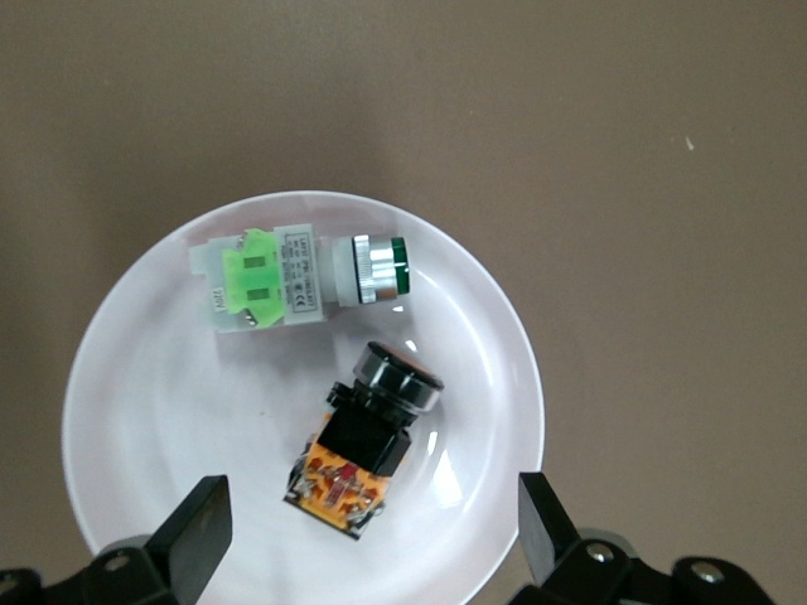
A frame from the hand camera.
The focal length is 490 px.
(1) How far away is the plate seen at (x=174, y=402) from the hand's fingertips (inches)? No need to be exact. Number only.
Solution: 4
